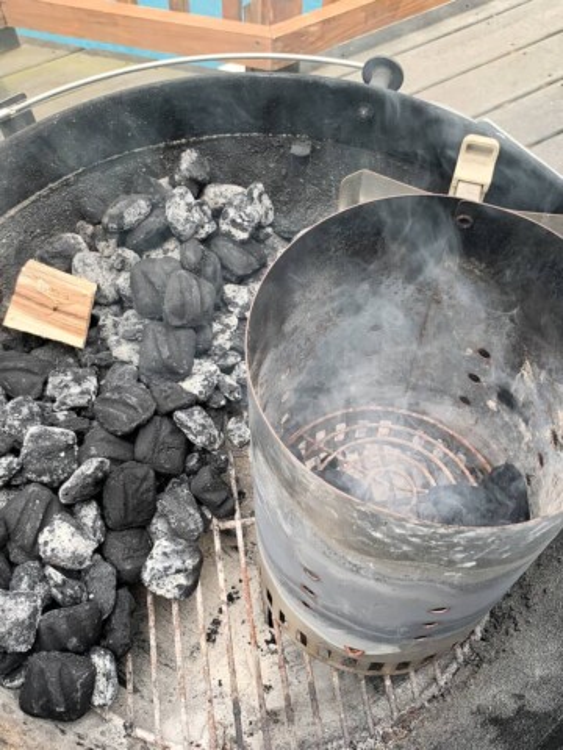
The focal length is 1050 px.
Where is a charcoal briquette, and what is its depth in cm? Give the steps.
Location: (58, 686)
Edge pixels: (19, 703), (94, 671)
Span in pixels = sqrt((94 - 19)^2 + (703 - 671)^2) = 82 px
True span ≈ 5.5 cm
Depth = focal length * true span / span in pixels = 1050 * 5.5 / 82 = 70.4 cm
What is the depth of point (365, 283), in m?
0.75
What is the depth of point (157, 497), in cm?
79.4
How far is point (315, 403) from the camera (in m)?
0.84
